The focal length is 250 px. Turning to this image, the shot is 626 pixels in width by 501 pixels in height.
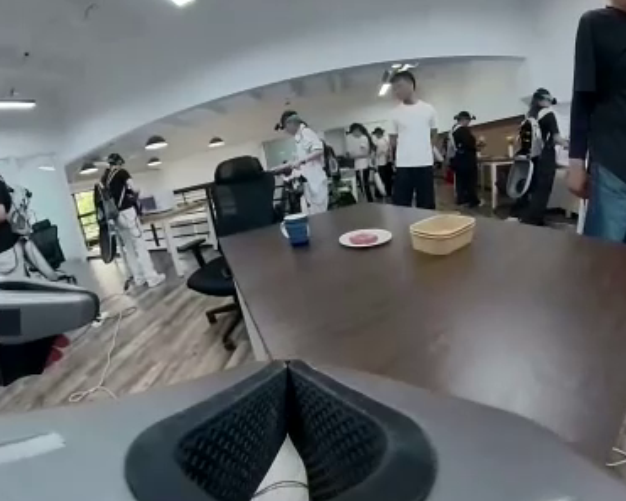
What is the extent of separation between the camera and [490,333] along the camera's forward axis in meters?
0.321

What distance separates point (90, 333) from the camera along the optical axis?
1735mm

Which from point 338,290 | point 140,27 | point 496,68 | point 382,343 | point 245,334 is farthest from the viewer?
point 496,68

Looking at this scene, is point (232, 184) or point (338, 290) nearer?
point (338, 290)

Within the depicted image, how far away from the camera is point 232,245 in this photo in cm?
95.0

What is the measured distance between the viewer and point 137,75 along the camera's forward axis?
280.7cm

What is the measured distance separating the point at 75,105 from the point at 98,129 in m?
0.771

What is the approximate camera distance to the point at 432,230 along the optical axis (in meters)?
0.693

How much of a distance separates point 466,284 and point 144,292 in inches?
117.36

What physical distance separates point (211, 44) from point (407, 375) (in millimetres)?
4041

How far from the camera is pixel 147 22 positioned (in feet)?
7.836

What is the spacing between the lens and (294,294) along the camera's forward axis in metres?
0.522

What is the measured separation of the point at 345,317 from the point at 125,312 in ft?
8.231

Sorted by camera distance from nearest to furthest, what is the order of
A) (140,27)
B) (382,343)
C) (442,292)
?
(382,343) < (442,292) < (140,27)

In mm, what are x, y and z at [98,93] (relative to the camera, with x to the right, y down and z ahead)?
(-3506, -2552, 2903)

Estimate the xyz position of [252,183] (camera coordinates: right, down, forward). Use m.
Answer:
(-0.413, -0.460, 1.669)

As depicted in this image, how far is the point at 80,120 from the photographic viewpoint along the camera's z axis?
3113 mm

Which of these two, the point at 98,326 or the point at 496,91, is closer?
the point at 98,326

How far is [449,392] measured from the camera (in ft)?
0.827

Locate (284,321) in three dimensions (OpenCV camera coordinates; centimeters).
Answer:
(-4.9, 12.4, 43.7)

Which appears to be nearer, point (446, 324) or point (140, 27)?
point (446, 324)

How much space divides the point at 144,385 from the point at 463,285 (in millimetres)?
1640

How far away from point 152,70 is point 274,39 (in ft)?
6.167
